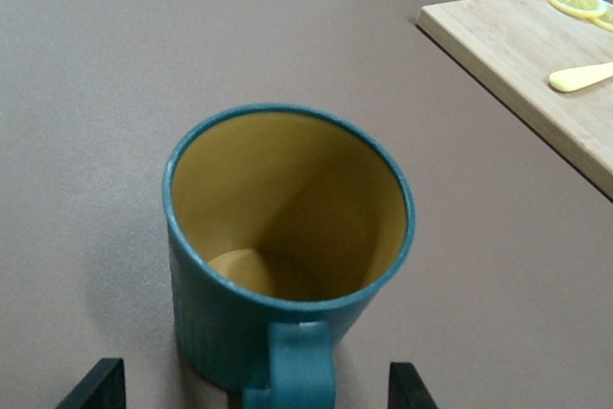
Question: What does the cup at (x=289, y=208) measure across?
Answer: around 61 mm

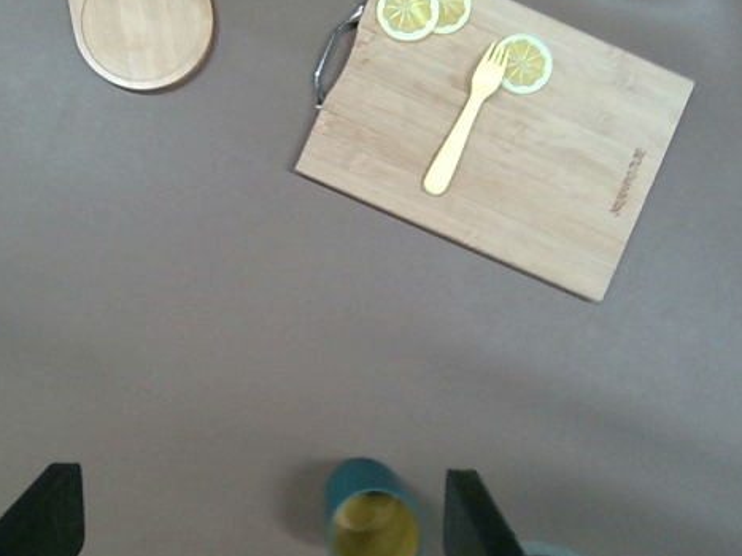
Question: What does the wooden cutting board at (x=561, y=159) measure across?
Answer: around 321 mm

